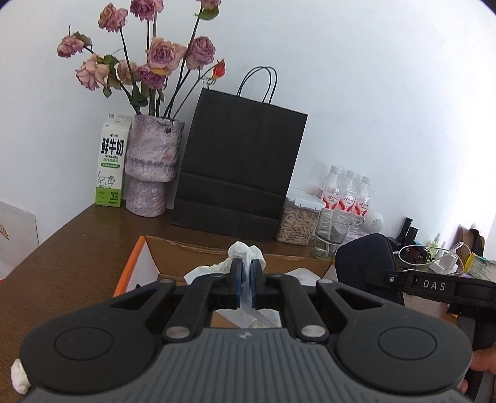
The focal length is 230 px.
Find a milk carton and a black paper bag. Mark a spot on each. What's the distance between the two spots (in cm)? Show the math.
Milk carton: at (116, 128), depth ≈ 46.7 cm
Black paper bag: at (243, 144), depth ≈ 50.2 cm
Offset across the image ≈ 30.9 cm
Depth offset = 50.2 - 46.7 = 3.5 cm
Total distance = √(offset across the image² + depth offset²) = √(30.9² + 3.5²) = 31.1 cm
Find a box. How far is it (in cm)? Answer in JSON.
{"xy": [155, 256], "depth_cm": 32.2}
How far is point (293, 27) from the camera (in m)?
0.506
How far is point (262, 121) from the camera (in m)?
0.492
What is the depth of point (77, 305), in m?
0.223
